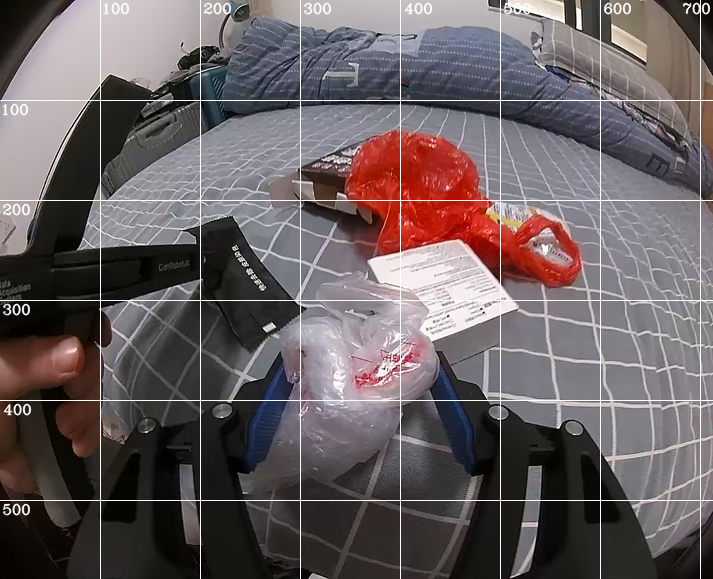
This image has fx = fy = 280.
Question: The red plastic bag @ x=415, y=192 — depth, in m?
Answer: roughly 0.194 metres

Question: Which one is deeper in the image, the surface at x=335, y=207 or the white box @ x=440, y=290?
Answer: the surface at x=335, y=207

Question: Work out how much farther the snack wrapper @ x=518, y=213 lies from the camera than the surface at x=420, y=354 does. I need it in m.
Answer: roughly 0.151 metres

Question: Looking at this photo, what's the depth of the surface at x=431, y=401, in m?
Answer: roughly 0.139 metres

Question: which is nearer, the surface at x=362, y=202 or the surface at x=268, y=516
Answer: the surface at x=268, y=516

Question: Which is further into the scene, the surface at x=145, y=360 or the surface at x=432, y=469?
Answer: the surface at x=145, y=360

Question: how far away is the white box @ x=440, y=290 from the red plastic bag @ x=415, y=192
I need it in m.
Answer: roughly 0.086 metres

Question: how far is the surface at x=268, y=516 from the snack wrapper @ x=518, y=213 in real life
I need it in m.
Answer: roughly 0.326 metres

